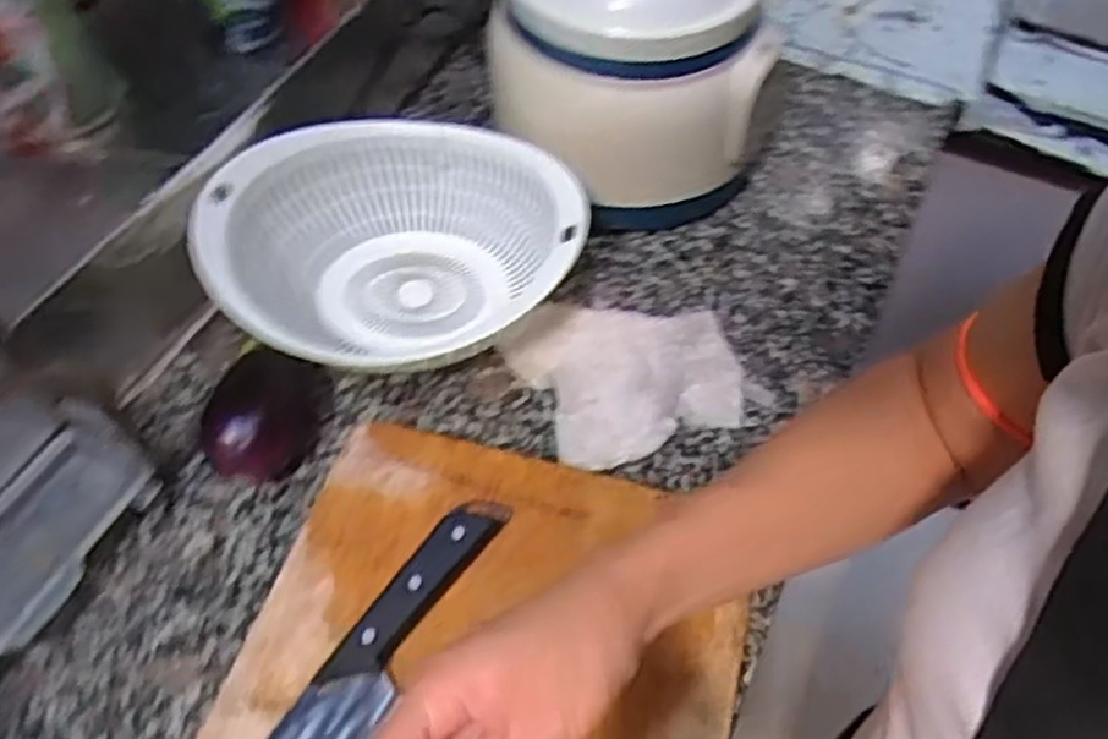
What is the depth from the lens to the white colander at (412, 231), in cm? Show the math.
Edge pixels: (186, 239), (587, 239)
True size parallel to the image plane: about 31.1 cm
Size in pixels = 587 - 186 = 401 px
Focal length: about 880 px
Depth = focal length * true size / size in pixels = 880 * 31.1 / 401 = 68.2 cm
